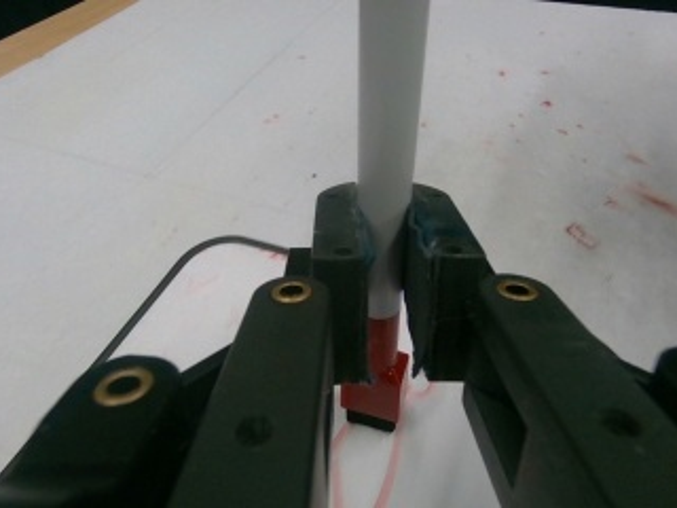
- the surface at (265,176) depth (inches): 8.6
- direct distance the surface at (551,225)–the marker near (388,104) (inches): 5.5
- real distance the surface at (307,109) to the surface at (665,34) (inches): 10.1
- the marker near (388,104) distance from viewpoint (inches): 3.0
- measured distance the surface at (599,157) to the surface at (513,219) (inches): 2.6
- the surface at (599,157) distance from lens (inches): 8.6
- camera depth of the surface at (307,109) (inches): 10.1
